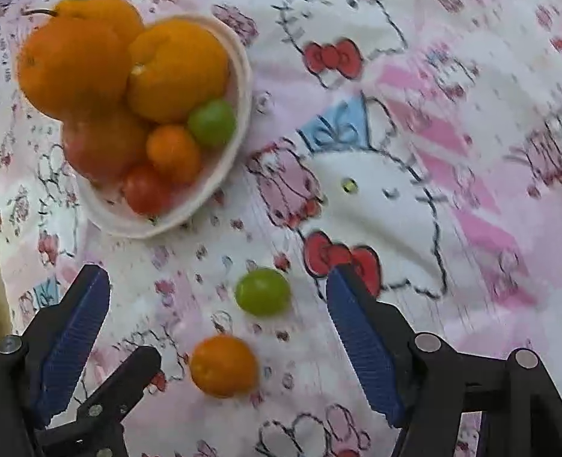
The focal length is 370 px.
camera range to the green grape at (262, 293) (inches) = 9
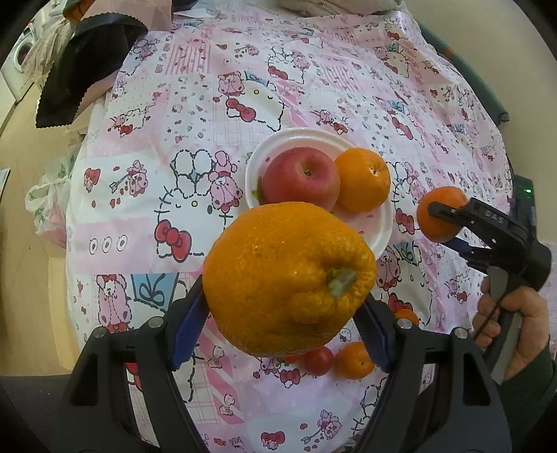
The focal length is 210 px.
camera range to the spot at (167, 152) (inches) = 9
